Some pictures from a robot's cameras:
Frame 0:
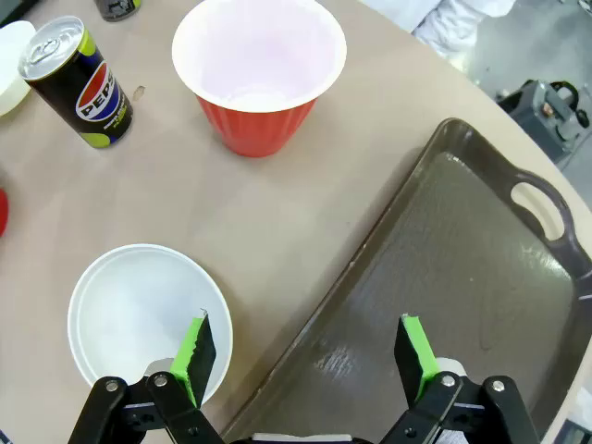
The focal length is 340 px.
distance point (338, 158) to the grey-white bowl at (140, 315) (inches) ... 7.8
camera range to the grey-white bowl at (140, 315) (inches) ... 8.9
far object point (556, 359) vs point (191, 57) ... point (556, 359)
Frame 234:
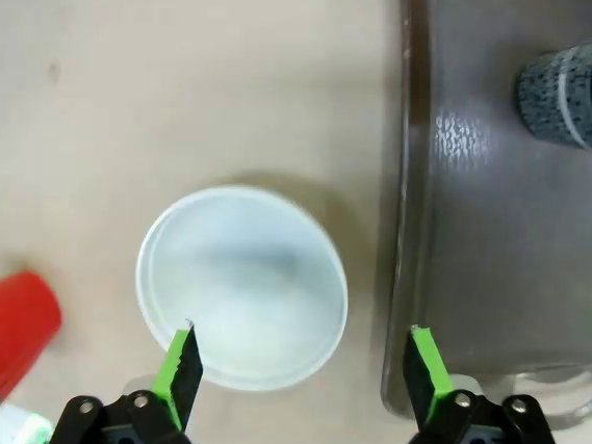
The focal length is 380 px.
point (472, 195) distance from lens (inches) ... 7.8
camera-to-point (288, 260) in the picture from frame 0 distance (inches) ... 9.9
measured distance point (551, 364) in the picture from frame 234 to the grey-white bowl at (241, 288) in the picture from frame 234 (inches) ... 9.2
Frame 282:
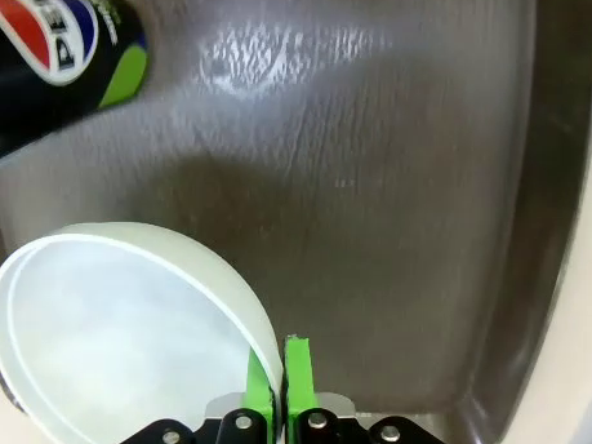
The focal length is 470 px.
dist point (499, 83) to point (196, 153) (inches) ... 4.9
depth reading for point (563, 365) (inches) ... 8.8
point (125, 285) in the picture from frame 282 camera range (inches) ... 6.3
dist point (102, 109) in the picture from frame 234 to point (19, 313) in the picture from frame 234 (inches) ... 6.4
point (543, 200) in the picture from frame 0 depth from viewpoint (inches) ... 11.4
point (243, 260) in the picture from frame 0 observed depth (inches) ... 9.7
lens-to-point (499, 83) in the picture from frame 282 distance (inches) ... 6.5
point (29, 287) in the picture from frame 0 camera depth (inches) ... 8.6
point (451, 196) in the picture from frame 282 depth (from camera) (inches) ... 7.3
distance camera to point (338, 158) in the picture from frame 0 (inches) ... 10.6
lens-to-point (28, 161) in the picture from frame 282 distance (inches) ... 7.7
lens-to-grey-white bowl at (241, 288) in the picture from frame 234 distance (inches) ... 9.3
